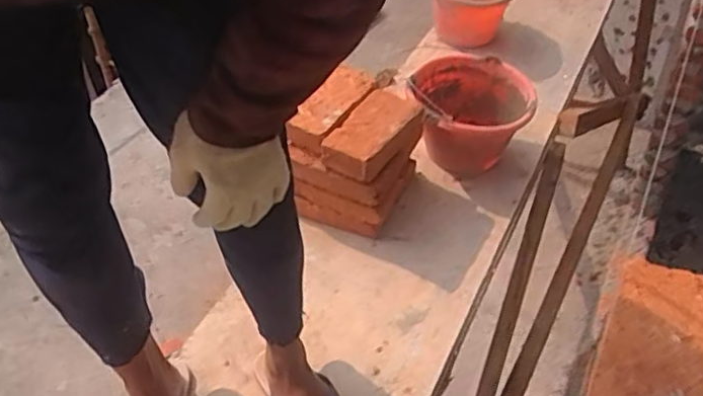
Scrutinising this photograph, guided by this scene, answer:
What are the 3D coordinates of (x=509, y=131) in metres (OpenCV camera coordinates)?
(0.308, -0.131, 1.241)

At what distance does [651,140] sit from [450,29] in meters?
1.454

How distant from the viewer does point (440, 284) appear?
1.132 metres

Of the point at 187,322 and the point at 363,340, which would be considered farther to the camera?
the point at 187,322

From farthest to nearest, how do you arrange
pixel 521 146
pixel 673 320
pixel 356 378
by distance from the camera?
1. pixel 521 146
2. pixel 356 378
3. pixel 673 320

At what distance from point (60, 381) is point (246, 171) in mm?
2167

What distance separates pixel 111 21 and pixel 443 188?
0.824 metres

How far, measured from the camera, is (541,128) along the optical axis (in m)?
1.408

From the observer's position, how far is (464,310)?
1083mm

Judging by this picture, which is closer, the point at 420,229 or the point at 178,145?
the point at 178,145

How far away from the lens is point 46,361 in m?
2.461

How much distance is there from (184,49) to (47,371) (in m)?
2.285

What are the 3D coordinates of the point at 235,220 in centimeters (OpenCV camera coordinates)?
(-11.9, 2.3, 65.2)

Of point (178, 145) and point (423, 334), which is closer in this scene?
point (178, 145)

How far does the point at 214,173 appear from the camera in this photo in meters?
0.603

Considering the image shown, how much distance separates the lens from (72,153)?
0.650m

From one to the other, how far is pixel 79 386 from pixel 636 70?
2.497 m

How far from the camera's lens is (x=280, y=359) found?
0.901m

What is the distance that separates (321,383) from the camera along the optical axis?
0.961 metres

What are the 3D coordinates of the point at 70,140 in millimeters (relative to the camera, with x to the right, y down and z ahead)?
(-285, -58, 644)

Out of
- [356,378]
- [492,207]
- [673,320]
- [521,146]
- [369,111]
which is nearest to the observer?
[673,320]

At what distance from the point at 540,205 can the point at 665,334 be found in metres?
0.875

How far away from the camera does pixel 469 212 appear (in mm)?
1257
